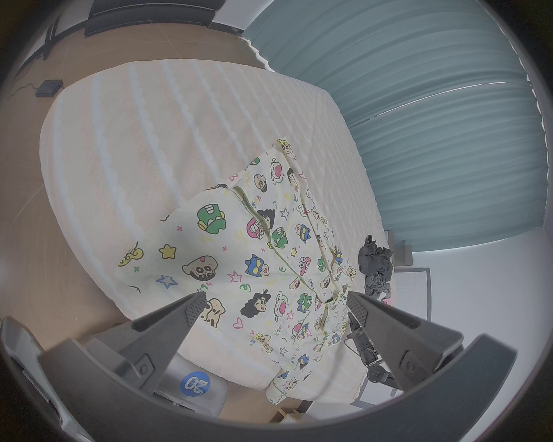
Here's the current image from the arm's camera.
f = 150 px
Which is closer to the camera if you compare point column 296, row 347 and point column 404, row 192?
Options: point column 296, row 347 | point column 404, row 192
point column 296, row 347
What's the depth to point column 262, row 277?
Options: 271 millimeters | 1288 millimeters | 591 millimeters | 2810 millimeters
271 millimeters
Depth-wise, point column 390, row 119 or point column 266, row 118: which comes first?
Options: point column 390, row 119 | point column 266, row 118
point column 266, row 118
